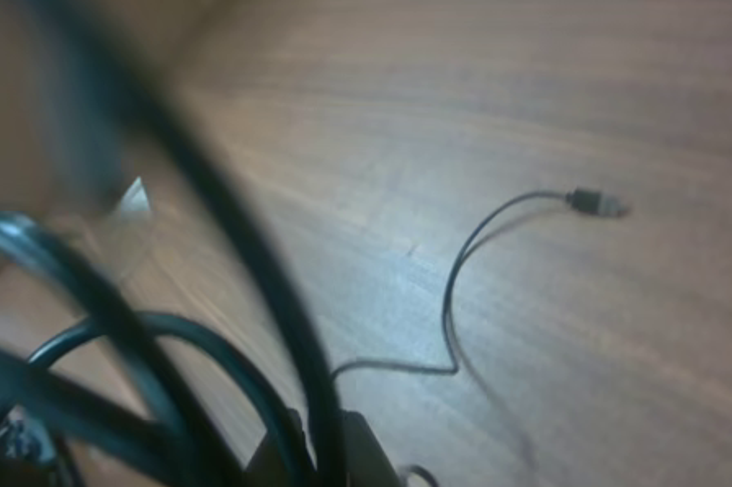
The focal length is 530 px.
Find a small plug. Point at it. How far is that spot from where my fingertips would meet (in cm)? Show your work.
Where the fingertips would meet: at (323, 437), depth ≈ 9.5 cm
Small plug: at (589, 201), depth ≈ 37.8 cm
Forward = object depth - fingertip depth = 37.8 - 9.5 = 28.3 cm
Right of the fingertips ≈ 19.0 cm
Down from the fingertips ≈ -6.4 cm
Straight-line distance = √(forward² + right² + down²) = √(28.3² + 19.0² + (-6.4)²) = 34.7 cm
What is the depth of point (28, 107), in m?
0.870
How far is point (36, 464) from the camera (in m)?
0.521
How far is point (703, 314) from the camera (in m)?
0.304
